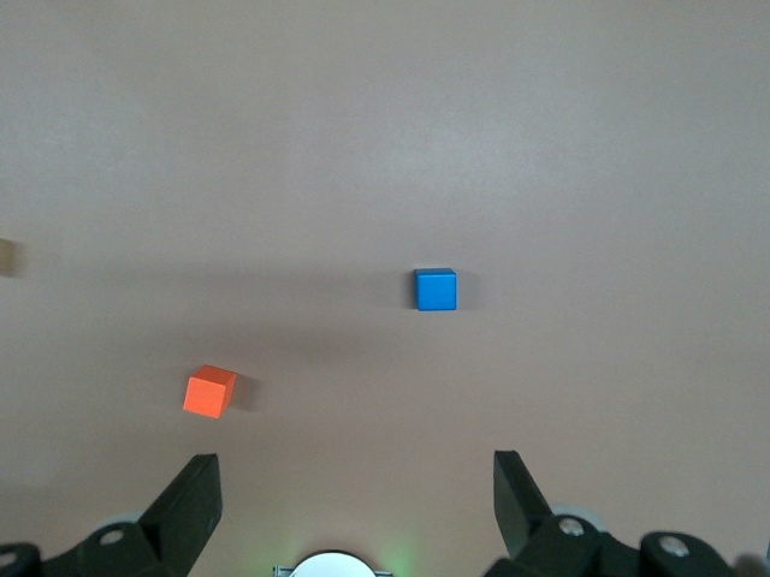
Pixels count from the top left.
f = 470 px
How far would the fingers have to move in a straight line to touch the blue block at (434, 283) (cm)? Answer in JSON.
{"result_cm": 44.2}
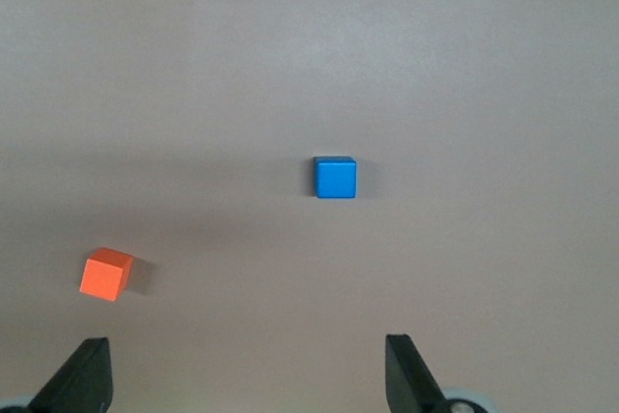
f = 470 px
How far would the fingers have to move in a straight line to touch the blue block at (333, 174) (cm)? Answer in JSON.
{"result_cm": 44.7}
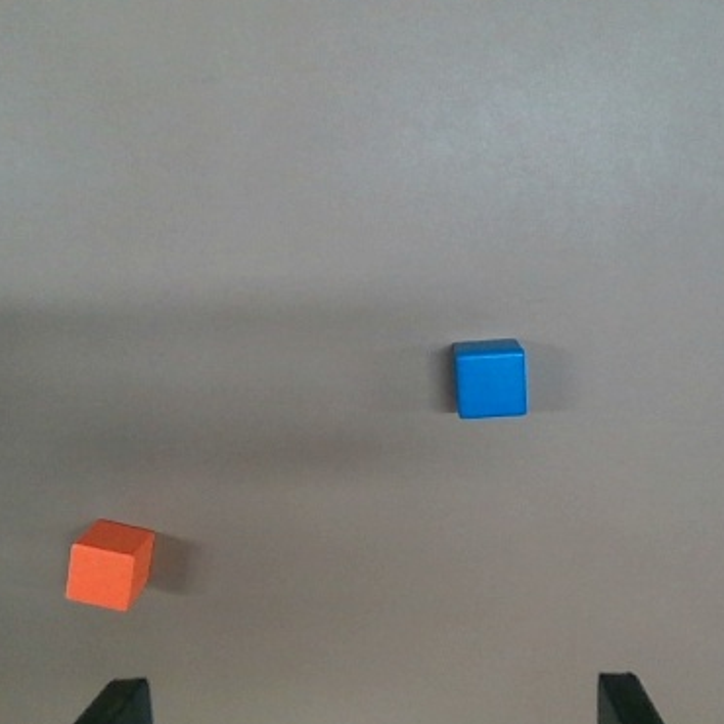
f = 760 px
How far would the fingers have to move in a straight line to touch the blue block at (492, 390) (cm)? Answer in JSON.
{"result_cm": 39.7}
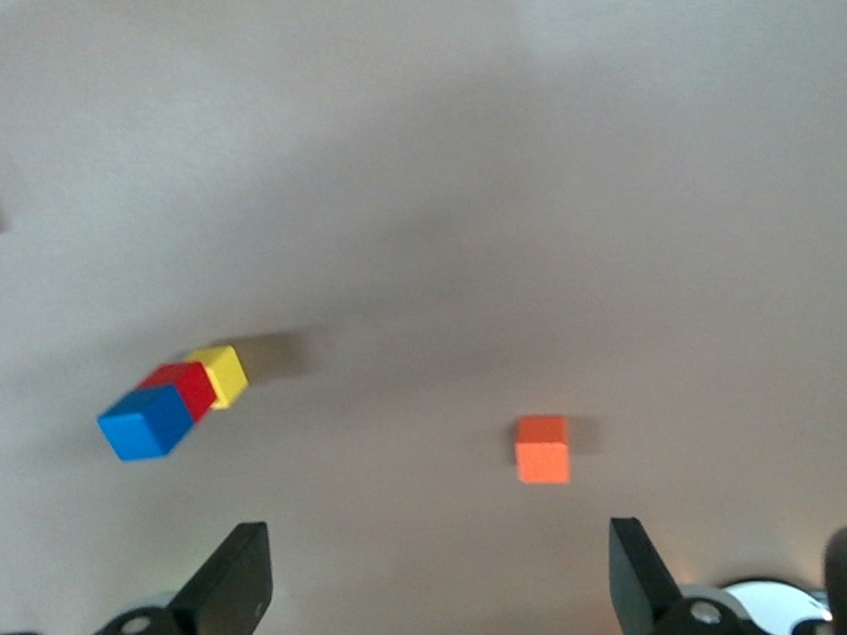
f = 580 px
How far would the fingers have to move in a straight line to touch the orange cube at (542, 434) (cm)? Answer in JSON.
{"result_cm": 44.3}
